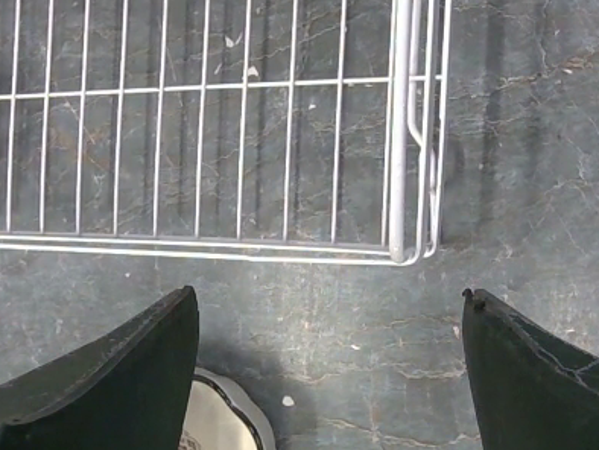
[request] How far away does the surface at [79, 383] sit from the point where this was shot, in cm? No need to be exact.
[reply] 9
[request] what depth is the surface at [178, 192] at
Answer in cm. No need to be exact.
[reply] 39
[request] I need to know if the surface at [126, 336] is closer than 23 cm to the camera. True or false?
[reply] True
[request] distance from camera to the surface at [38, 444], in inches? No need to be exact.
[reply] 3
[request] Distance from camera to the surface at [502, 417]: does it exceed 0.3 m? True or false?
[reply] False
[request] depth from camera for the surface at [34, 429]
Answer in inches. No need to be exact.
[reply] 3
